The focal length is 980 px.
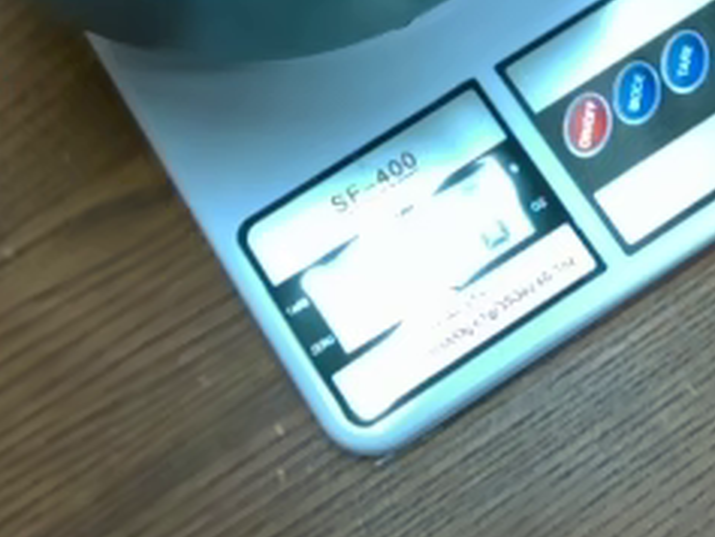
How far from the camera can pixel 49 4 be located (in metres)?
0.183

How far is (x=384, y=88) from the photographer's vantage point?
23.7 centimetres

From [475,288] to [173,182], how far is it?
7.7 cm

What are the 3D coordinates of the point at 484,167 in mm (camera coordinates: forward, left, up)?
(229, -30, 24)

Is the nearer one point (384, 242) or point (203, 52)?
point (203, 52)

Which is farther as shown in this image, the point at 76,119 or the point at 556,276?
the point at 76,119

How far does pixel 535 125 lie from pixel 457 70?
2.3 cm

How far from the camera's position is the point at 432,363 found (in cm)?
22.1

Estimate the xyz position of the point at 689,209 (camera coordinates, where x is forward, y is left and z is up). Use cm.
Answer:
(22.1, -7.7, 1.4)

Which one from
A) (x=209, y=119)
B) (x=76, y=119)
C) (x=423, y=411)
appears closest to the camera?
(x=423, y=411)

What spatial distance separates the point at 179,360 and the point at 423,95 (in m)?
0.088

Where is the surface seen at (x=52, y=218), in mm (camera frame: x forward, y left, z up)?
(264, 79, 13)

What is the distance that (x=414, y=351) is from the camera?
0.222m

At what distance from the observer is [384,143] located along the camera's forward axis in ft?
0.766

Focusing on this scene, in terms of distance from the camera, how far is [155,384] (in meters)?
0.246

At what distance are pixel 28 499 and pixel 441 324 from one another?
10.8 cm

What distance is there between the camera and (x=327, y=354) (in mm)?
224

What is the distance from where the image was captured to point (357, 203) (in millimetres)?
231

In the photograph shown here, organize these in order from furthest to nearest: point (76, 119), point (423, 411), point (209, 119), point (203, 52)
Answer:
point (76, 119)
point (209, 119)
point (423, 411)
point (203, 52)

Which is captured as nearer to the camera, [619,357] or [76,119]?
[619,357]

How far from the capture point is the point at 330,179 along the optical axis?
23.3cm

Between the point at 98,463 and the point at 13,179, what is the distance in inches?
3.17

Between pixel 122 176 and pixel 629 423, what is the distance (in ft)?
0.473
